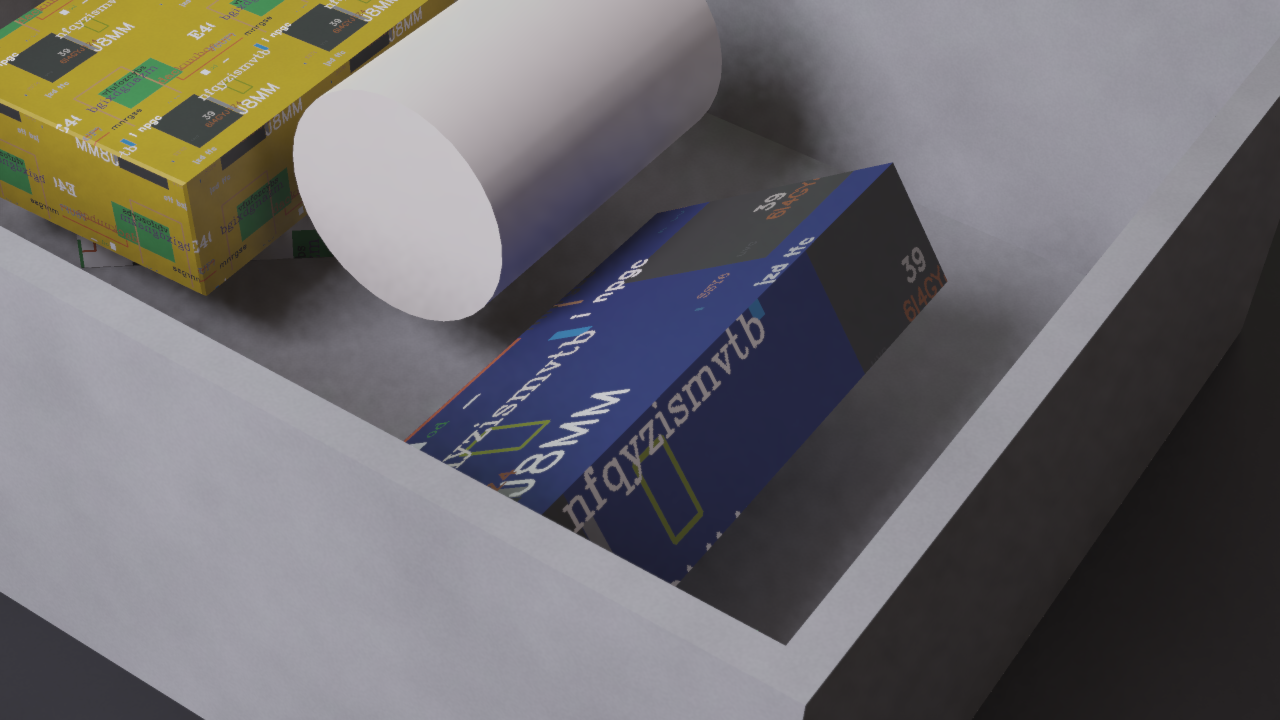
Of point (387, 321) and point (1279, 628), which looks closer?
point (1279, 628)

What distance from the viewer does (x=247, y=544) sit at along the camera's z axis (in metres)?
0.45

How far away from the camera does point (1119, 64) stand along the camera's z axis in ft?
2.00

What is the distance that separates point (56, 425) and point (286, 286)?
0.16 metres

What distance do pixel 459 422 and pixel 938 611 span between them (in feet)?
0.49

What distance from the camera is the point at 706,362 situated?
0.50m

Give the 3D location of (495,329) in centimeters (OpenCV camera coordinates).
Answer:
(-4.3, -0.9, 62.0)

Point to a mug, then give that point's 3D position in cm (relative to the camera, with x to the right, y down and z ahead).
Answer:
(496, 139), at (-3.7, -5.7, 54.3)

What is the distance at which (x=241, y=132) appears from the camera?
22.49 inches

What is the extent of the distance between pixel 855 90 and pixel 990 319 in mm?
88

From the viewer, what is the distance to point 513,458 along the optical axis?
491 millimetres

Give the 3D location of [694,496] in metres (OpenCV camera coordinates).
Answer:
(0.013, 0.032, 0.488)

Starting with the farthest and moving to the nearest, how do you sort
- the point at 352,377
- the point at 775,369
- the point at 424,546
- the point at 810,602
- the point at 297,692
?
the point at 352,377 → the point at 810,602 → the point at 775,369 → the point at 297,692 → the point at 424,546

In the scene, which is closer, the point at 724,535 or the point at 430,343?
the point at 724,535

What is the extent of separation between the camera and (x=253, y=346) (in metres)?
0.61

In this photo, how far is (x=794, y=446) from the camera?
516 mm

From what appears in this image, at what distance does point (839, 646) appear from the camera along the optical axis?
0.38 meters

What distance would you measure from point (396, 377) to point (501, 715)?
18.7 cm
